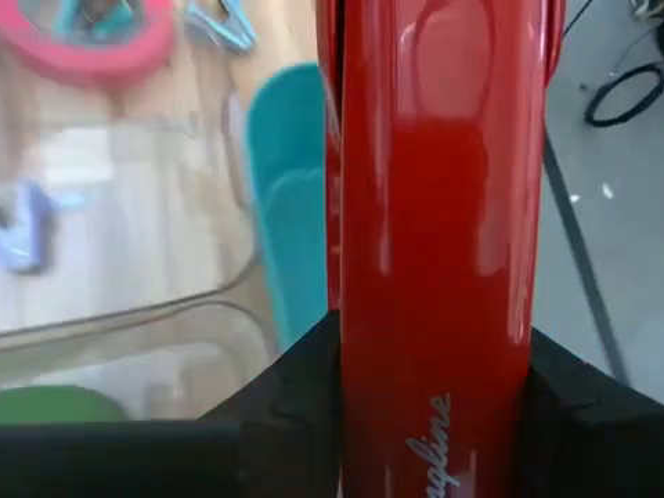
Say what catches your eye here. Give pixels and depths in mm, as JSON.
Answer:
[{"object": "stapler", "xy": [435, 237], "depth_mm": 68}]

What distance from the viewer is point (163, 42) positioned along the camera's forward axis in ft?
1.164

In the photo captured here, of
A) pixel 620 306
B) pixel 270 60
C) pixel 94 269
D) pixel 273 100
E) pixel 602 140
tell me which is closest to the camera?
pixel 273 100

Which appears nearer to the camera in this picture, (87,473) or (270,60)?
(87,473)

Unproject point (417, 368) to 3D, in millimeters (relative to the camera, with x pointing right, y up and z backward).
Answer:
(14, -19, -70)

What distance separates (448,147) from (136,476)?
0.055 m

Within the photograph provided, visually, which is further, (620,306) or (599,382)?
(620,306)

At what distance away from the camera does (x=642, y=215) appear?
1582 millimetres

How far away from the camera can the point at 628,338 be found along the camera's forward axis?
1416mm

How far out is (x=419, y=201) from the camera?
6.7 cm

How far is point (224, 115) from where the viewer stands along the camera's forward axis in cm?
37.6

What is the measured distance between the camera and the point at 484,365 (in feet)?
0.227

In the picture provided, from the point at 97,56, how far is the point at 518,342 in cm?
36.5

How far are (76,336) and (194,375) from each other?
0.080 m

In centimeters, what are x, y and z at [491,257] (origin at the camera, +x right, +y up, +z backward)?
(2.4, -0.1, -6.7)

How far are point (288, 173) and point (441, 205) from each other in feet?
1.019

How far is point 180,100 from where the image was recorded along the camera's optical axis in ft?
1.211

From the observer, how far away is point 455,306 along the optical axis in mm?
68
